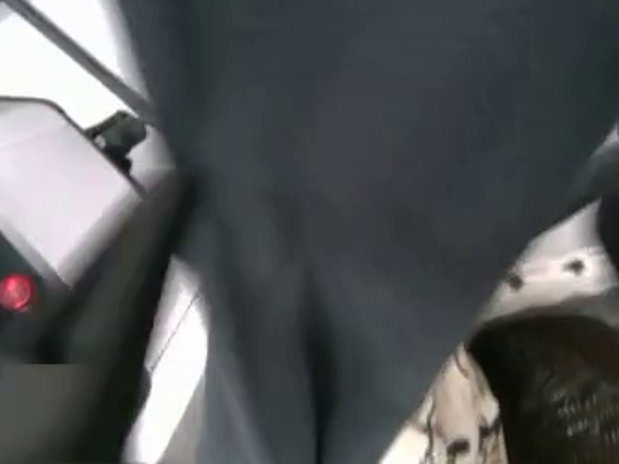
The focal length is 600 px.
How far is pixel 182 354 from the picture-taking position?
51.4cm

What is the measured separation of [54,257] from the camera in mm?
500

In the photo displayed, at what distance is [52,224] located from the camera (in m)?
0.497

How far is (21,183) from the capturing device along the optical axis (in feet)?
1.623

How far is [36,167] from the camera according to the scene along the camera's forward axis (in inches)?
19.59

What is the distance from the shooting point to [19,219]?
49.3cm
